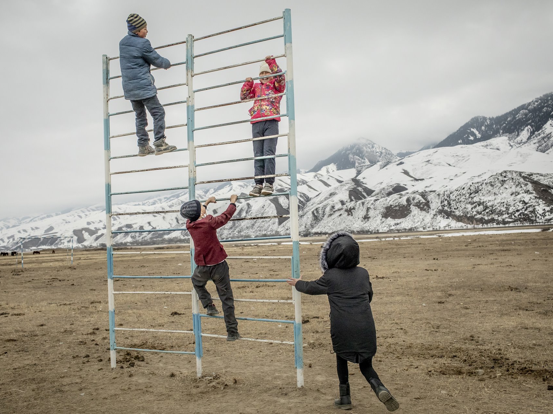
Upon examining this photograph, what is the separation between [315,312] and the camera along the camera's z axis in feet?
35.0

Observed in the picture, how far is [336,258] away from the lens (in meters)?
4.58

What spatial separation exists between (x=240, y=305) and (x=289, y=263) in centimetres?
1522

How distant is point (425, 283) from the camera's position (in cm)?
1508

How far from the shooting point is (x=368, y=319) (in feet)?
14.6

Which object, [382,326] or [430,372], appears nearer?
[430,372]

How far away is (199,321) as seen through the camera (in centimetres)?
591

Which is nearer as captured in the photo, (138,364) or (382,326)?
(138,364)

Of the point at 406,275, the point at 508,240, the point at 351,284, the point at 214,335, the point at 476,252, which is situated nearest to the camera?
the point at 351,284

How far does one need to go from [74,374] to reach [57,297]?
419 inches

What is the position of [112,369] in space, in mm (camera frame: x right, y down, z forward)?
(-2569, 2545, 6631)

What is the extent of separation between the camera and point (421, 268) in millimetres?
20133

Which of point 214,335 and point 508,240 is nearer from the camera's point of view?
point 214,335

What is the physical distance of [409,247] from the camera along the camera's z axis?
123ft

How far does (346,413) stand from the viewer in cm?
465

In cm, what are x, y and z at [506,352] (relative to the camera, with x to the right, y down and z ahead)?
(365, 231, 686)

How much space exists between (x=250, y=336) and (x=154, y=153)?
15.0ft

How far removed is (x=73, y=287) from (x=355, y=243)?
1764 centimetres

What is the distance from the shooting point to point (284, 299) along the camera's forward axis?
13188mm

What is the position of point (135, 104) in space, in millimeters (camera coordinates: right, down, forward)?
(-1872, -1357, 5626)

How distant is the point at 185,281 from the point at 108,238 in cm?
1362

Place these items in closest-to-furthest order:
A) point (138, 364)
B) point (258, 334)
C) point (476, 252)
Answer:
point (138, 364)
point (258, 334)
point (476, 252)

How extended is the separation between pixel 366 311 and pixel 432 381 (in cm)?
207
